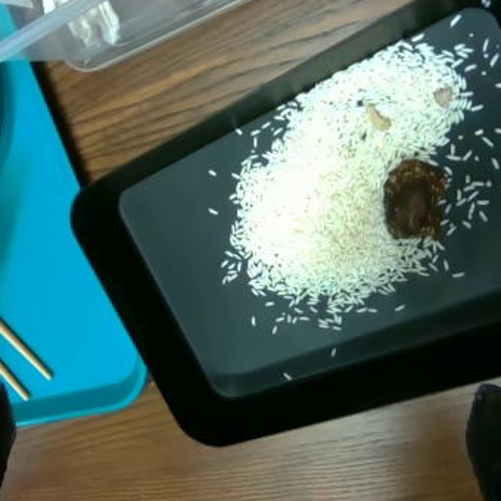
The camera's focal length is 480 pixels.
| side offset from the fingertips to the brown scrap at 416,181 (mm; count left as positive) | -97 |
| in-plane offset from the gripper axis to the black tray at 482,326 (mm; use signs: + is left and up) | (-141, -92) |
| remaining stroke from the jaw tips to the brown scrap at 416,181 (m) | 0.179 |
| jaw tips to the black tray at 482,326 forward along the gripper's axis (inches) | 6.2 |
